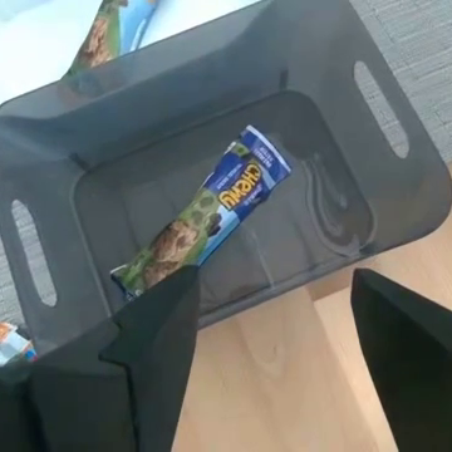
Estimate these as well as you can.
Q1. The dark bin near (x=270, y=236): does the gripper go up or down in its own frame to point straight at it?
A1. down

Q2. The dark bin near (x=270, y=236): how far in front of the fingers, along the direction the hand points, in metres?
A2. 0.142 m

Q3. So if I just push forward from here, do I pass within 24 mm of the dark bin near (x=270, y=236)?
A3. no

